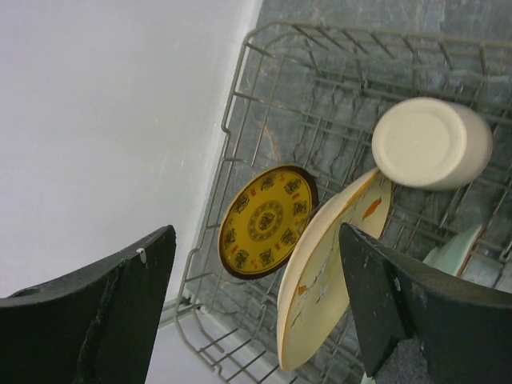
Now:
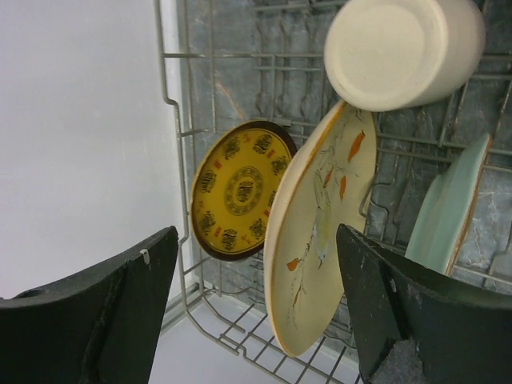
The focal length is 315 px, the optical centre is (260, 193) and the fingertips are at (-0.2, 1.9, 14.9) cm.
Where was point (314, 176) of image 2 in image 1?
[338, 222]
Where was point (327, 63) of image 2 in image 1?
[374, 140]
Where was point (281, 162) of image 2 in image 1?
[301, 206]
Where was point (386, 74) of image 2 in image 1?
[416, 160]
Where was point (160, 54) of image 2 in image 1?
[232, 91]
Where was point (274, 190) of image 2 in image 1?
[290, 227]
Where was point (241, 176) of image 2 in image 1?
[267, 207]
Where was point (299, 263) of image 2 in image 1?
[305, 291]
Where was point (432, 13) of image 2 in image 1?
[458, 128]
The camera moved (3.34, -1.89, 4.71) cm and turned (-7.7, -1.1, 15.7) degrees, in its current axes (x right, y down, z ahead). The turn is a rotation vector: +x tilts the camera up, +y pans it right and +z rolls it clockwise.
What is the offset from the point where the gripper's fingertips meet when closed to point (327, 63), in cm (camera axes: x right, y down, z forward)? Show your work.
Match in image 1: (374, 140)
Lens distortion: small
Corrected for the turn = (374, 140) rotated by (7.7, 1.1, -15.7) degrees = (360, 64)
Parallax in x = 360 - 327 = 33 px
Pixels from centre = 360 - 260 = 100 px
Depth = (focal length * move right - pixels from centre * move ahead) / parallax = (315 * 3.34 - 100 * 4.71) / 33 = (1052.1 - 471) / 33 = 581.1 / 33 = 17.6 cm
Right of the camera = (x - centre x) * depth / focal length = (327 - 260) * 17.6 / 315 = 3.7 cm
Down from the camera = (y - centre y) * depth / focal length = (63 - 193) * 17.6 / 315 = -7.3 cm
From the fingertips = (right, down, depth) - fingertips = (3.7, -7.3, 17.6) - (-0.2, 1.9, 14.9) = (3.9, -9.2, 2.7) cm
Between the fingers? no
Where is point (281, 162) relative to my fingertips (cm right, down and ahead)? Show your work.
Match in image 1: (301, 206)
Lens distortion: small
Corrected for the turn = (301, 206) rotated by (7.7, 1.1, -15.7) degrees = (304, 152)
Parallax in x = 304 - 281 = 23 px
Pixels from centre = 304 - 260 = 44 px
Depth = (focal length * move right - pixels from centre * move ahead) / parallax = (315 * 3.34 - 44 * 4.71) / 23 = (1052.1 - 207.24) / 23 = 844.86 / 23 = 36.7 cm
Right of the camera = (x - centre x) * depth / focal length = (281 - 260) * 36.7 / 315 = 2.4 cm
Down from the camera = (y - centre y) * depth / focal length = (162 - 193) * 36.7 / 315 = -3.6 cm
From the fingertips = (right, down, depth) - fingertips = (2.4, -3.6, 36.7) - (-0.2, 1.9, 14.9) = (2.6, -5.5, 21.8) cm
Between the fingers? no
